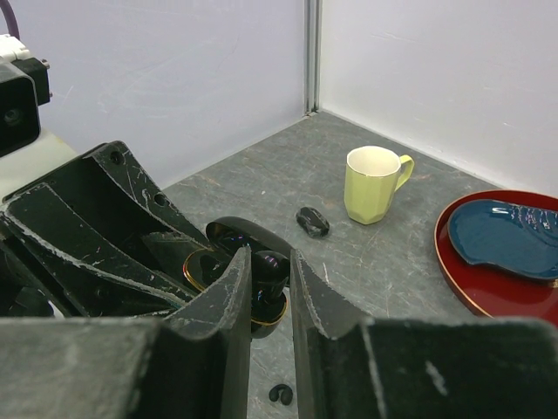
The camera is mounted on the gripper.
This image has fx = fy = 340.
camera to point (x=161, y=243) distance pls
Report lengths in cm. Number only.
19.1
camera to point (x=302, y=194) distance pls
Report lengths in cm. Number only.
64.9
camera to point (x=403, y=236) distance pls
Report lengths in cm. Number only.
55.8
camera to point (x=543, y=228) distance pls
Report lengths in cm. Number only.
51.7
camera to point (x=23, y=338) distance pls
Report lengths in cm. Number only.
3.3
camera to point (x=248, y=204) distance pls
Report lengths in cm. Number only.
63.6
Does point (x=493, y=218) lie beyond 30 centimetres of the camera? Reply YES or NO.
YES.
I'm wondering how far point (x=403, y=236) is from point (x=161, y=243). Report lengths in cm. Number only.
45.7
